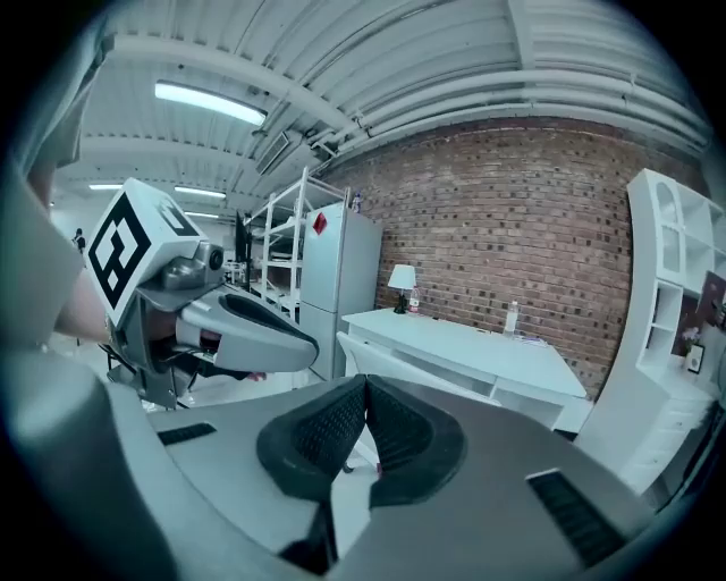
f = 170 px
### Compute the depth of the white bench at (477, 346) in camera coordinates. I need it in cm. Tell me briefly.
74.6cm, roughly.

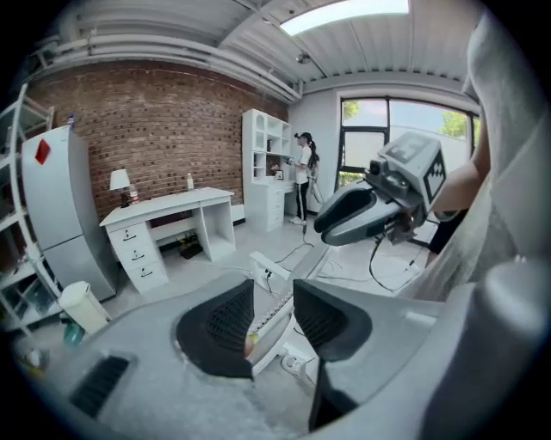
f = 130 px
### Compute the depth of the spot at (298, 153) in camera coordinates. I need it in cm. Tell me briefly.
262.7cm, roughly.

